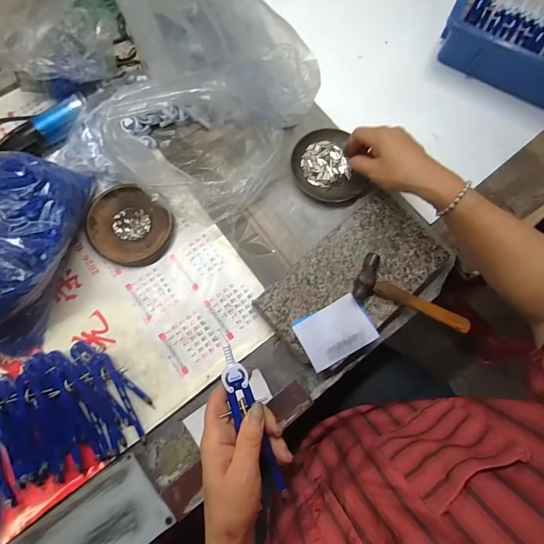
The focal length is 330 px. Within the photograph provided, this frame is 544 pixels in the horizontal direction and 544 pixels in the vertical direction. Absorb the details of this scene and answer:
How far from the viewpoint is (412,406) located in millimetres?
372

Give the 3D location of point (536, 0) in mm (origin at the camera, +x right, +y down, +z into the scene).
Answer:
(478, -492, 598)

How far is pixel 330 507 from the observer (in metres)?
0.306

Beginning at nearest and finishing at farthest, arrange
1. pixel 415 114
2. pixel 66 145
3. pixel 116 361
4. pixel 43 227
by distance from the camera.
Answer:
1. pixel 43 227
2. pixel 116 361
3. pixel 66 145
4. pixel 415 114

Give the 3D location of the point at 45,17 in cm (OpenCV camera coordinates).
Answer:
(-26.9, -30.2, 39.1)

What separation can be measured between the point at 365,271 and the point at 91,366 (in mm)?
363

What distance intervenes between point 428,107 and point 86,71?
0.510 meters

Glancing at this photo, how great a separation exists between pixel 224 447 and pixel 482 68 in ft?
2.136

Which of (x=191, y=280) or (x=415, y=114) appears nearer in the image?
(x=191, y=280)

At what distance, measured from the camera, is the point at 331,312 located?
42.8 cm

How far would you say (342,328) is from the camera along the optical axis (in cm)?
42.5

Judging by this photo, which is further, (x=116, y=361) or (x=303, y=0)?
(x=303, y=0)

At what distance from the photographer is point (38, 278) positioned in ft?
1.235

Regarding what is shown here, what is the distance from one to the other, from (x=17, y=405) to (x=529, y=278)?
589mm

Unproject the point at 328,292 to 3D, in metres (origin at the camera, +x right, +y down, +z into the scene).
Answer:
(0.074, 0.027, 0.438)

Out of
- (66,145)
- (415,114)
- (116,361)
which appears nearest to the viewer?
(116,361)

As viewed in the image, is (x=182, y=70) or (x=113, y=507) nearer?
(x=113, y=507)

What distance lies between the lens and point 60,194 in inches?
15.56

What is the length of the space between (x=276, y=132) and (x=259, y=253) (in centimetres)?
16.7

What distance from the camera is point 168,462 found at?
41.0 cm

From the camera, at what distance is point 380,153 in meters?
0.399

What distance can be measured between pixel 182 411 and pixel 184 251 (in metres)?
0.209

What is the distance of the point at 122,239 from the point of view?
46.2cm
